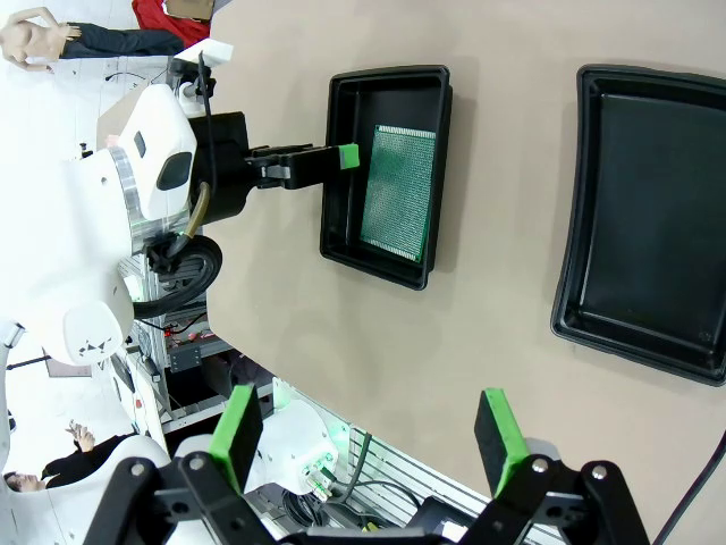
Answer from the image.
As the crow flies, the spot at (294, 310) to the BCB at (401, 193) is 9.1 in.
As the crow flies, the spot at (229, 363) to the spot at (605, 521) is 97.4 in.
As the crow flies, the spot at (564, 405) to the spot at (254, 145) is 19.5 in.
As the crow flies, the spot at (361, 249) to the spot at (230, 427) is 12.8 in.
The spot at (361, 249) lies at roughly 16.5 in from the camera.
